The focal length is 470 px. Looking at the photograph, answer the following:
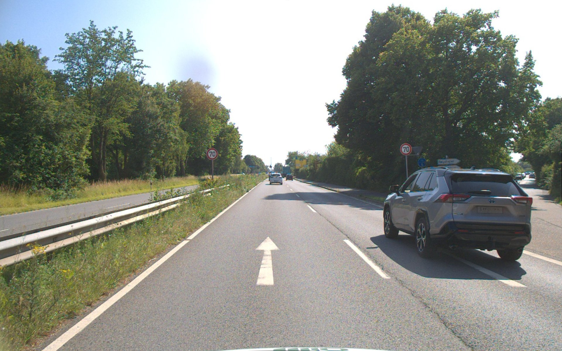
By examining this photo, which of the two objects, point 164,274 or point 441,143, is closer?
point 164,274

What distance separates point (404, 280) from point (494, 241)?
4.97 ft

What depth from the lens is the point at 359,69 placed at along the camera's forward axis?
38462mm

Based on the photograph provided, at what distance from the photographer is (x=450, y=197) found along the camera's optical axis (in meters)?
7.99

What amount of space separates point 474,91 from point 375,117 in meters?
11.6

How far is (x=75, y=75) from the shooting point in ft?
145

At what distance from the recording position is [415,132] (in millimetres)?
33006

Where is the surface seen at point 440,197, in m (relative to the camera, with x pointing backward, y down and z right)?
(-8.42, 0.42, 2.77)

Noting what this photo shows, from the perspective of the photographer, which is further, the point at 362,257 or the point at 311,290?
the point at 362,257

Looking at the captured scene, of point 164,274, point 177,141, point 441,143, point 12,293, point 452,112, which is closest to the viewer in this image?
point 12,293

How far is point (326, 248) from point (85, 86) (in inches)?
1456

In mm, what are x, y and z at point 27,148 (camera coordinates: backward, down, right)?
(-28041, -1388, -15315)

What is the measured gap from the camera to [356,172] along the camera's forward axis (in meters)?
49.3

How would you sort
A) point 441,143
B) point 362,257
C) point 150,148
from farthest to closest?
1. point 150,148
2. point 441,143
3. point 362,257

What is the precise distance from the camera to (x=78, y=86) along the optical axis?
40805 mm

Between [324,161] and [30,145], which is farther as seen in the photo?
[324,161]

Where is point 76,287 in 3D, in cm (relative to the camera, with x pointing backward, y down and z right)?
(-555, 129, -246)

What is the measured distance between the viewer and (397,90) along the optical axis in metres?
34.4

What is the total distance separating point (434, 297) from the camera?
5.95m

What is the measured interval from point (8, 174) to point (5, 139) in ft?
6.48

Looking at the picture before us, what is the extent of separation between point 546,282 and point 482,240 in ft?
3.76

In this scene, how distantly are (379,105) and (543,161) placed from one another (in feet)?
171

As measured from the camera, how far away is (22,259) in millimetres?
5617
